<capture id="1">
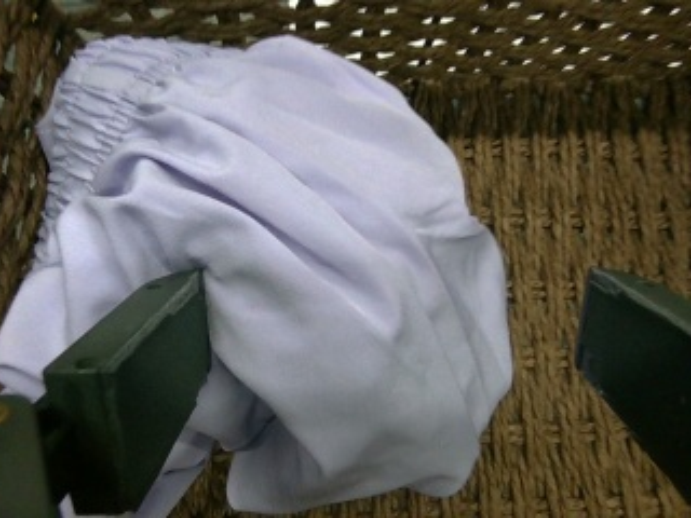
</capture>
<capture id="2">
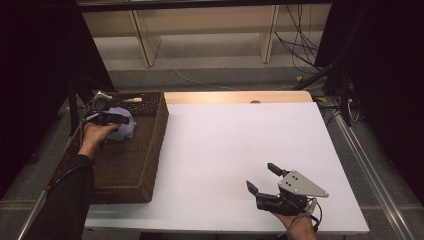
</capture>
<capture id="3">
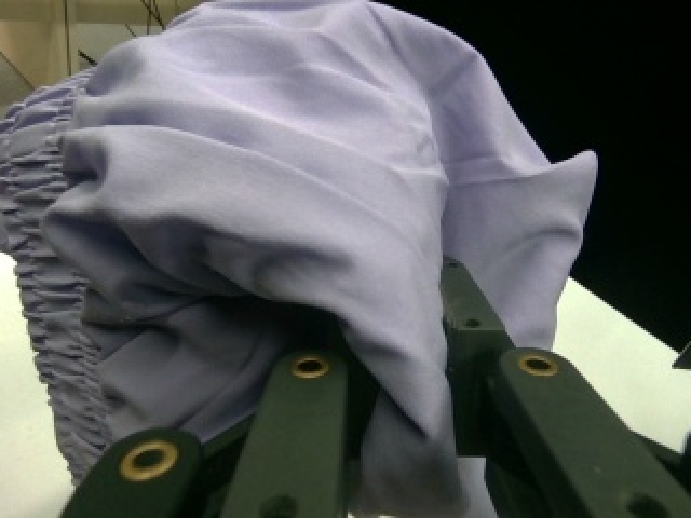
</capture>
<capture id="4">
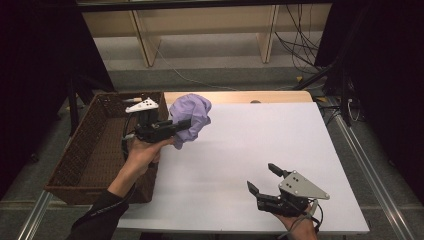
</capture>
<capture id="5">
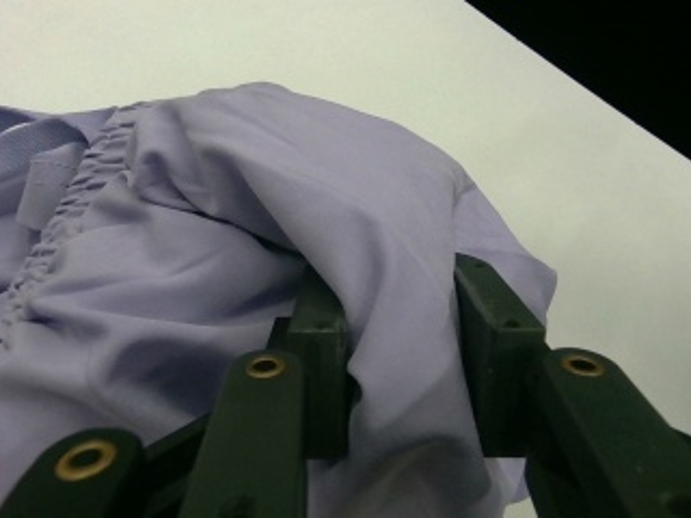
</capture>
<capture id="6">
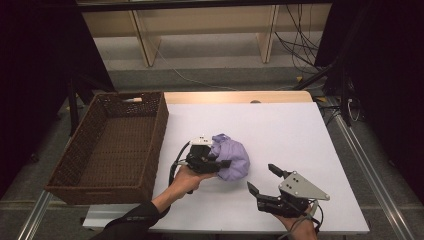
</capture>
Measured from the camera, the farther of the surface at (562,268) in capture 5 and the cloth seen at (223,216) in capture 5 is the surface at (562,268) in capture 5.
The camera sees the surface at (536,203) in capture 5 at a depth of 11.0 inches.
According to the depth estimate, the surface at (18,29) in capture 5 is 8.7 inches from the camera.
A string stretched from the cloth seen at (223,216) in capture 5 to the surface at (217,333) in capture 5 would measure 1.0 inches.
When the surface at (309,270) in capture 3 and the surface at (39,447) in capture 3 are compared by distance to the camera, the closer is the surface at (309,270) in capture 3.
